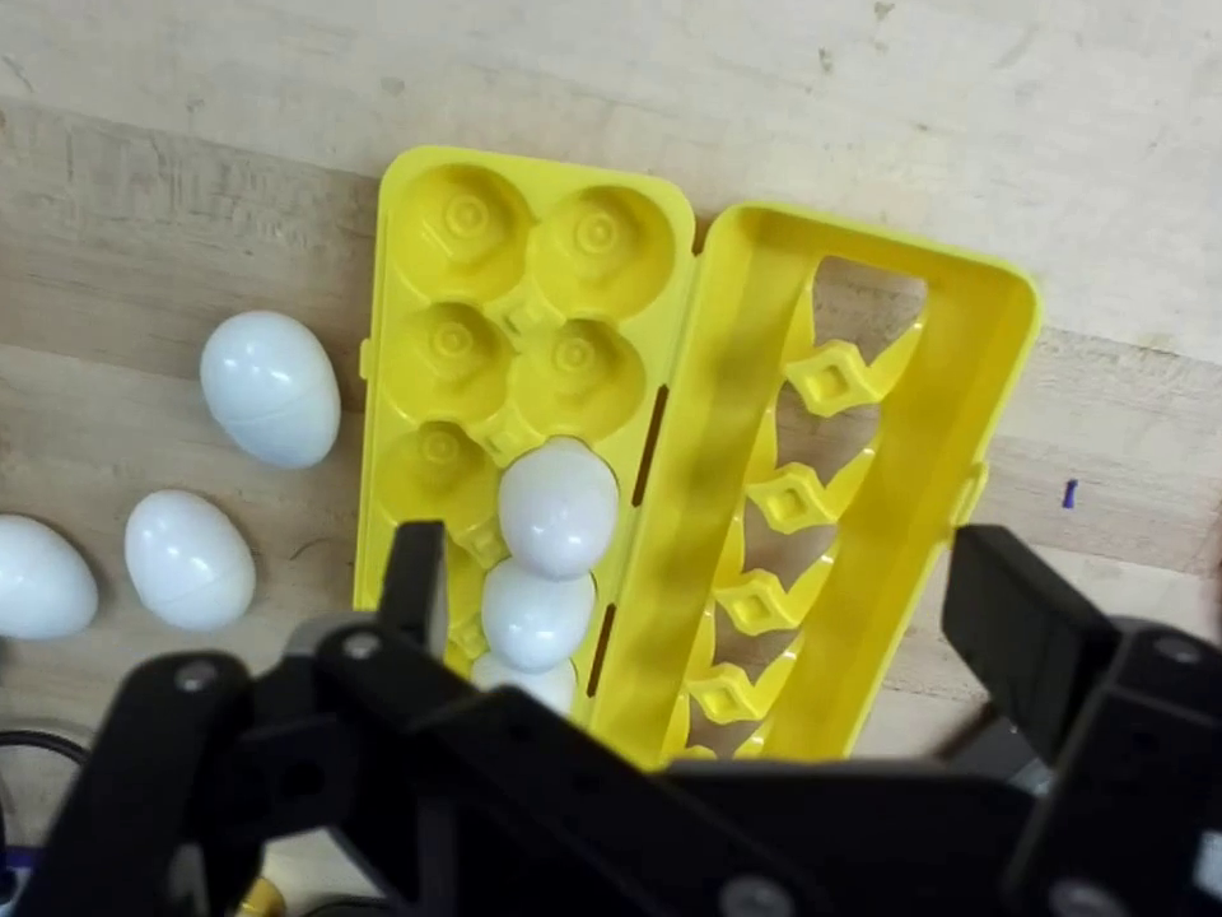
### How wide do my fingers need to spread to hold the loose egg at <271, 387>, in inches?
Approximately 1.8 inches.

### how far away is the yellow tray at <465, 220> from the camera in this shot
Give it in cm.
Around 32.1 centimetres.

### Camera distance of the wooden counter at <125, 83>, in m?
I'd say 0.309 metres.

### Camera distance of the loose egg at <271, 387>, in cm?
Roughly 32.1 centimetres.

